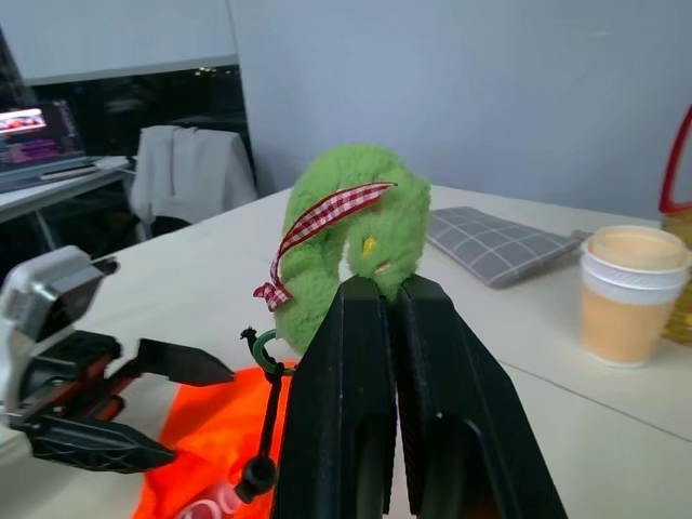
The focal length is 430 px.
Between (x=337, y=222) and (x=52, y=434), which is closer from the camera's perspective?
(x=337, y=222)

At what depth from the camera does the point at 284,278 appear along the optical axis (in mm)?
114

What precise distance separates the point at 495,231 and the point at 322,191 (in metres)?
0.469

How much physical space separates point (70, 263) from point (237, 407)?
15.7 centimetres

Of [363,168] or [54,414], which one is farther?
[54,414]

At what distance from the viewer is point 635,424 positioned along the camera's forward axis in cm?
29.5

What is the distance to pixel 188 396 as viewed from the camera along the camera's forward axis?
357mm

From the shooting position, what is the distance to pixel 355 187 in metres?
0.103

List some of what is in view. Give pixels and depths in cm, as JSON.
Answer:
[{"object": "fuzzy disc", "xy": [357, 226], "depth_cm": 10.0}]

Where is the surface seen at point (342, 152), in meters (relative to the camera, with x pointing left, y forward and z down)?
(0.000, 0.114, -0.028)

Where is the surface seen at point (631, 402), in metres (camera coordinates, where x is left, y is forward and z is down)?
(-0.214, 0.311, 0.106)

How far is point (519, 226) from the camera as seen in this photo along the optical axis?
0.545 m

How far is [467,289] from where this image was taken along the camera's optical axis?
18.72 inches

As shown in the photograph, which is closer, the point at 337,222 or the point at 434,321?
the point at 434,321

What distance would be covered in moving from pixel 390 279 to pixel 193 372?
25.2 centimetres

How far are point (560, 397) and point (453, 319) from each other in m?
0.307

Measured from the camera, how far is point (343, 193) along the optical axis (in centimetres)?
10.4

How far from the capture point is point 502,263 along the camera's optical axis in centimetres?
48.1
